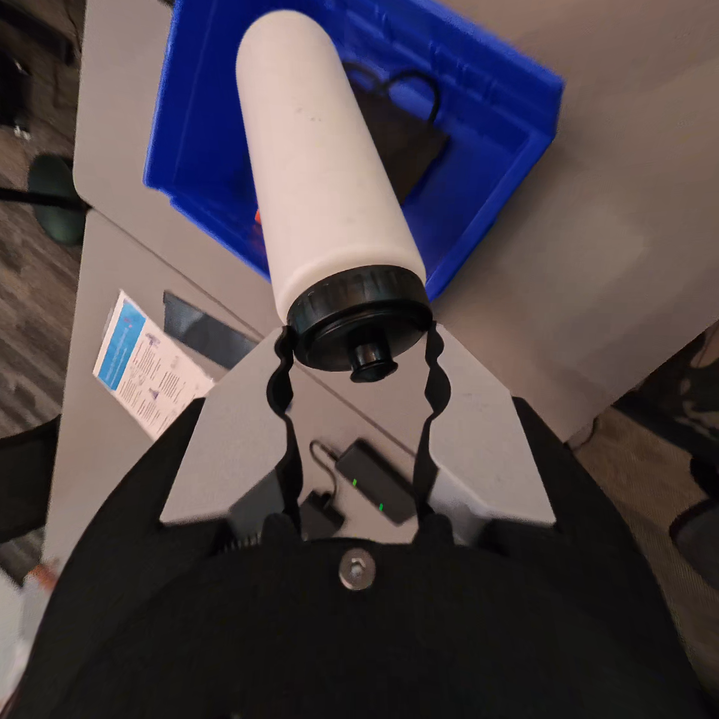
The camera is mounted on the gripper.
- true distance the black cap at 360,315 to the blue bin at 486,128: 25.7cm
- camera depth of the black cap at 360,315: 11.3cm
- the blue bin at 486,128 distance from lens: 25.9cm
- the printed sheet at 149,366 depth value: 54.8cm
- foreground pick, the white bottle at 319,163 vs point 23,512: The white bottle at 319,163
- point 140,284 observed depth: 49.5cm
